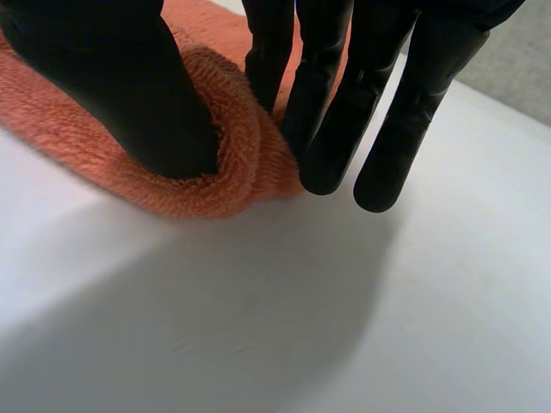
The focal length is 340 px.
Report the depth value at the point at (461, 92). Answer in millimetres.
455 mm from the camera.
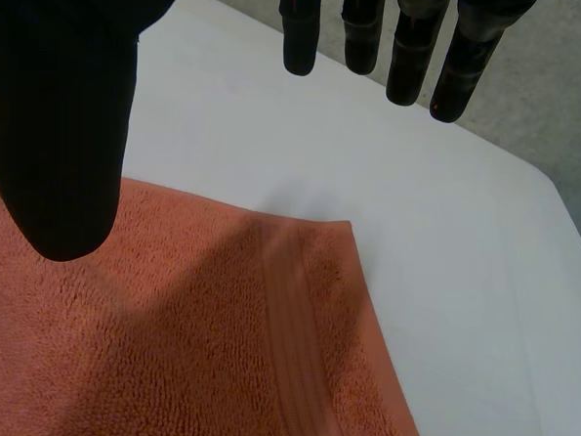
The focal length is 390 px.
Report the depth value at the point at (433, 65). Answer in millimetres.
646 mm from the camera.
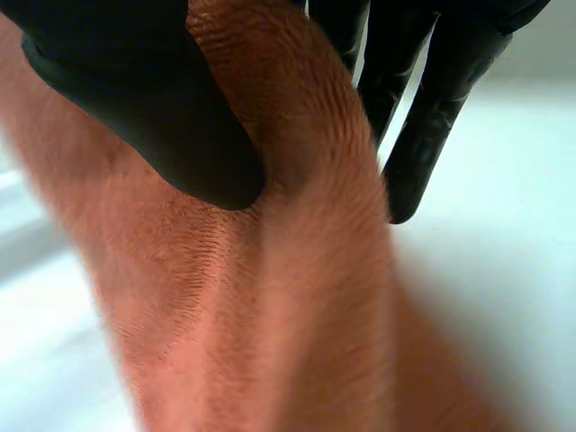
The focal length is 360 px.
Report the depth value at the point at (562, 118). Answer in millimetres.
441 mm from the camera.
